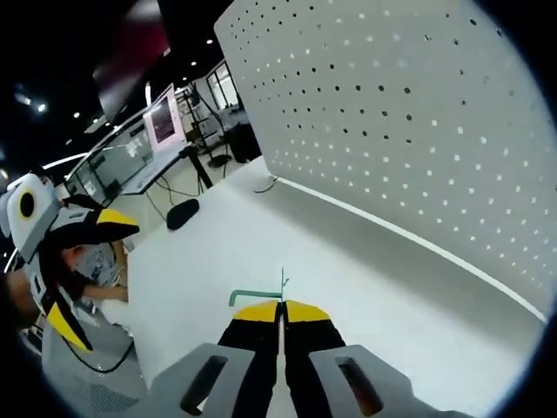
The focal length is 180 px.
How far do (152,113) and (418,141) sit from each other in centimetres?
88.0

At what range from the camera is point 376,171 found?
192mm

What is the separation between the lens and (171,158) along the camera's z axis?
0.514 metres

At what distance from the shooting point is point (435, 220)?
0.508 ft

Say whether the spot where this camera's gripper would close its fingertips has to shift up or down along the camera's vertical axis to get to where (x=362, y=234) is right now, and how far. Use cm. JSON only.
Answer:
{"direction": "up", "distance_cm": 2.9}

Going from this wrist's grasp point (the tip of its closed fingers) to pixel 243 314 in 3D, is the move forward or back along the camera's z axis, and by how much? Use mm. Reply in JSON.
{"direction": "back", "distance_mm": 45}

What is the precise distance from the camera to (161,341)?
0.586ft

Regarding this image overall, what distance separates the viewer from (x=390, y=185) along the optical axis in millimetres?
186

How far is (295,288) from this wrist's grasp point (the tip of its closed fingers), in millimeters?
85

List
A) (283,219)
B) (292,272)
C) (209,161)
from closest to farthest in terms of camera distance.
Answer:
1. (292,272)
2. (283,219)
3. (209,161)

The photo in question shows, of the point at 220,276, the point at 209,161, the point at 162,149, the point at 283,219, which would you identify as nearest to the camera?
the point at 220,276

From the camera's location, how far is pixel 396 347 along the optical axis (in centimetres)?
11.8

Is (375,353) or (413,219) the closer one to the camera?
(375,353)

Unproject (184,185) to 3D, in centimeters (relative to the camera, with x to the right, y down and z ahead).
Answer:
(-168.9, -51.3, 285.1)

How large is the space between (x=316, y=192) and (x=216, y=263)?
21.0 centimetres

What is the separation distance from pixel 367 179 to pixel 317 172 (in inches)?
3.56

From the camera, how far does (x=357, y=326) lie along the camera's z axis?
0.494ft

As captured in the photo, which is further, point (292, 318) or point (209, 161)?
point (209, 161)

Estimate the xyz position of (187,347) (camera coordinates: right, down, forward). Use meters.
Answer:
(-0.122, 0.172, 0.170)

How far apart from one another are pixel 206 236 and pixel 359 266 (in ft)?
0.883

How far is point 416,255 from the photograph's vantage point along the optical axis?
0.180m

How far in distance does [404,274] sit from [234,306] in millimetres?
210

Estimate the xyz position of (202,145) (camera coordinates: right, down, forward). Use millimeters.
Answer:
(-1959, -1725, 4032)

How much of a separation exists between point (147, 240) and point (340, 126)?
0.499 metres

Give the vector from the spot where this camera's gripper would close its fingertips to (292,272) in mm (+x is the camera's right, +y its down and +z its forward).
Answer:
(3, 16, 96)

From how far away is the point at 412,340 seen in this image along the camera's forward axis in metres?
0.114

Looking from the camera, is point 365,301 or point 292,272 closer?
point 365,301
